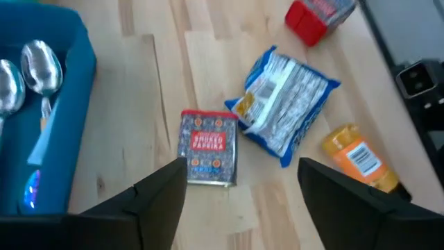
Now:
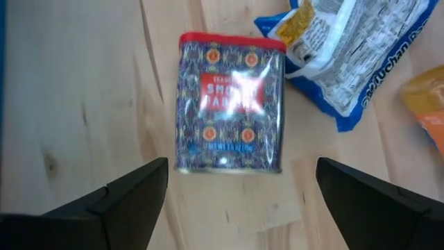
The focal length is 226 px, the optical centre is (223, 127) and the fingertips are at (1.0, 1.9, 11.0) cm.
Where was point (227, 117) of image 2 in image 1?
[205, 153]
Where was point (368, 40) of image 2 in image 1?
[288, 112]
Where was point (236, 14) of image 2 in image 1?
[216, 98]
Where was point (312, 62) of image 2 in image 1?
[254, 124]
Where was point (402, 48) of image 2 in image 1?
[313, 116]
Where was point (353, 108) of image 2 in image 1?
[285, 151]
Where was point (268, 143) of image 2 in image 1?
[228, 167]
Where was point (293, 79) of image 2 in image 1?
[248, 134]
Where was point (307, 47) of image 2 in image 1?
[252, 116]
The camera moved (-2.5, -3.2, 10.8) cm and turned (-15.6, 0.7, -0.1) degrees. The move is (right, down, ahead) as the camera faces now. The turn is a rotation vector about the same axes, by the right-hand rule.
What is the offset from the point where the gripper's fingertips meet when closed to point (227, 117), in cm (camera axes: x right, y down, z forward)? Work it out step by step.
In image 1: (205, 153)
Lens distortion: small
With the camera's turn undone = (205, 153) rotated by (15.6, -0.7, 0.1) degrees = (202, 91)
Parallax in y = 91 - 117 = -26 px
Pixels from centre = 91 - 127 = -36 px
Depth = (focal length * move down - pixels from centre * move ahead) / parallax = (226 * (-3.2) - (-36) * 10.8) / (-26) = (-723.2 - (-388.8)) / (-26) = -334.4 / (-26) = 12.9 cm
Right of the camera = (x - centre x) * depth / focal length = (227 - 223) * 12.9 / 226 = 0.2 cm
Down from the camera = (y - centre y) * depth / focal length = (117 - 127) * 12.9 / 226 = -0.6 cm
Offset = (right, down, depth) - fingertips = (0.2, -0.6, 12.9) - (1.0, 1.9, 11.0) = (-0.8, -2.5, 1.9) cm
Would closing now pinch that exact spot? no
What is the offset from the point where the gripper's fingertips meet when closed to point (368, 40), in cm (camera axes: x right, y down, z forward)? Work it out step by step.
In image 1: (288, 112)
Lens distortion: small
With the camera's turn undone = (288, 112) rotated by (15.6, -0.7, 0.1) degrees = (289, 48)
Parallax in x = 289 - 368 = -79 px
Pixels from centre = 289 - 223 = 66 px
Depth = (focal length * move right - pixels from centre * move ahead) / parallax = (226 * (-2.5) - 66 * 10.8) / (-79) = (-565 - 712.8) / (-79) = -1277.8 / (-79) = 16.2 cm
Right of the camera = (x - centre x) * depth / focal length = (368 - 223) * 16.2 / 226 = 10.4 cm
Down from the camera = (y - centre y) * depth / focal length = (40 - 127) * 16.2 / 226 = -6.2 cm
Offset = (right, down, depth) - fingertips = (10.4, -6.2, 16.2) - (1.0, 1.9, 11.0) = (9.4, -8.1, 5.2) cm
Would closing now pinch that exact spot? no
